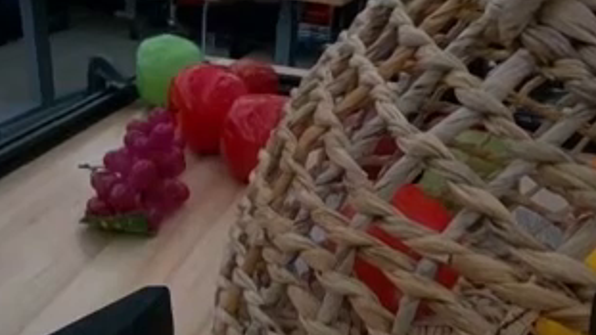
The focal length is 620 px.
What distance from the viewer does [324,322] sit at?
185 mm

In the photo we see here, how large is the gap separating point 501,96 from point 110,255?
33.3 centimetres

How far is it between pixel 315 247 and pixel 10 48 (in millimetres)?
4582

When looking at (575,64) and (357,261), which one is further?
(357,261)

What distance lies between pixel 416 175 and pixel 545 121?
35mm

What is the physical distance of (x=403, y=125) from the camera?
0.544 ft

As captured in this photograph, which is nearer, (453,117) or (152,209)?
(453,117)

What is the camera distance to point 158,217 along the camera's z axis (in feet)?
1.51

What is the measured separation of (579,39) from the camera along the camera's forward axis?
14.2 cm

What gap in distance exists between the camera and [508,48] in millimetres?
155

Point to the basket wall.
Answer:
(524, 207)

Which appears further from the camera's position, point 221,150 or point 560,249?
point 221,150

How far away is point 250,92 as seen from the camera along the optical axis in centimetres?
61.1

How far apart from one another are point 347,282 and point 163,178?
1.067ft

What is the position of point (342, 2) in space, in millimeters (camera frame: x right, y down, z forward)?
(148, -539, 2081)

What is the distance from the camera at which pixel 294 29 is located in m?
2.33

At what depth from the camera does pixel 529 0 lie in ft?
0.49

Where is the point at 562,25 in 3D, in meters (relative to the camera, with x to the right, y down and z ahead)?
(0.063, -0.033, 0.145)
